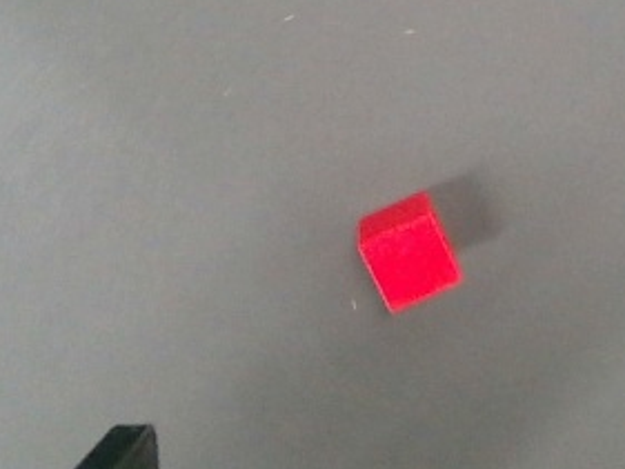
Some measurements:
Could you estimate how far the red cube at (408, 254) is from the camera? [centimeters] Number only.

38

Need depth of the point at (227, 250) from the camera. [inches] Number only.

17

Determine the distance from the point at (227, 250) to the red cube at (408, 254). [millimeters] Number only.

92

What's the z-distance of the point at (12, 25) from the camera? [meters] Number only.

0.39

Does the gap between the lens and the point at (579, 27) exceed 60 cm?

no

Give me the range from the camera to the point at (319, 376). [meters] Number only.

0.45

